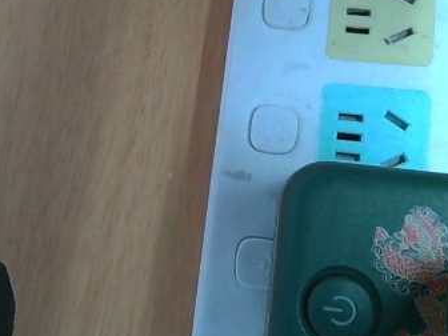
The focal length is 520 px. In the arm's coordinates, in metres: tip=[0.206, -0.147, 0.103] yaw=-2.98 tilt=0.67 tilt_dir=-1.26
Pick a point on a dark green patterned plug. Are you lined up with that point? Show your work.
Dark green patterned plug: pixel (404, 311)
Going straight down, the gripper lands at: (256, 261)
Gap right in the image ≈ 0.032 m
Gap up in the image ≈ -0.004 m
Image right, in the arm's axes = (cos(yaw), sin(yaw)) = (cos(-2.98), sin(-2.98)) = (-0.987, -0.161)
Image up, in the arm's axes = (-sin(yaw), cos(yaw)) = (0.161, -0.987)
Move = gap right × image right + gap up × image up = 0.032 × (-0.987, -0.161) + (-0.004) × (0.161, -0.987) = (-0.032, -0.001) m
Goal = tip + move = (0.206, -0.147) + (-0.032, -0.001) = (0.174, -0.148) m
Length of the move = √((-0.032)² + (-0.001)²) = 0.032 m
Lined up (within 0.02 m)? 0.032 ≥ 0.02, so no
